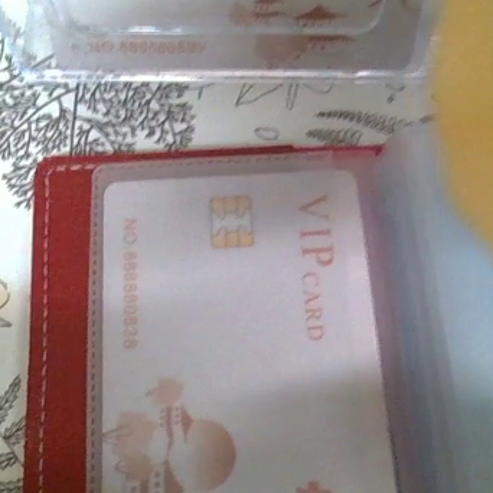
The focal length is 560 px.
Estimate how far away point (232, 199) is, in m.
0.129
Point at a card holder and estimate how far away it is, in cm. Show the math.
Position in the image: (209, 459)
Endpoints: (29, 371), (446, 371)
Apparent size = 446 − 29 = 417 px
Real size ≈ 8.6 cm
Depth = focal length × real size / apparent size = 560 × 8.6 / 417 = 11.5 cm
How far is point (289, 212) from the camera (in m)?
0.128
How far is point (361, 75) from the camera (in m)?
0.139
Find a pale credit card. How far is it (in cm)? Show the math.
Position in the image: (244, 459)
Endpoints: (101, 384), (382, 384)
Apparent size = 382 − 101 = 281 px
Real size ≈ 5.8 cm
Depth = focal length × real size / apparent size = 560 × 5.8 / 281 = 11.6 cm
